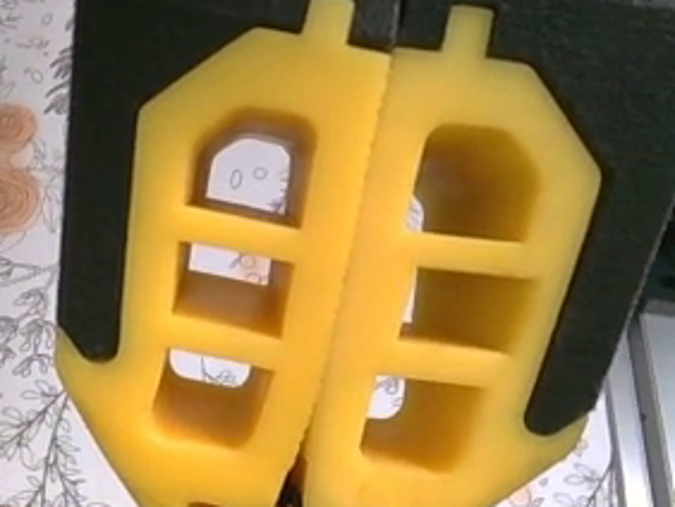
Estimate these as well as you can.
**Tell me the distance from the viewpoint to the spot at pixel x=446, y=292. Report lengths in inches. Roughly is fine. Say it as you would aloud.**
Four inches.

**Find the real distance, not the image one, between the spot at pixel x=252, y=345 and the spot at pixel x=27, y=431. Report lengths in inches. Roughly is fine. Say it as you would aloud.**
Ten inches.

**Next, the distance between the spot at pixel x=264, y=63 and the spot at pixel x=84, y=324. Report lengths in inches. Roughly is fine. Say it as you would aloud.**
One inch.

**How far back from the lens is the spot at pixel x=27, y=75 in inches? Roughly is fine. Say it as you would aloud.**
Seventeen inches.

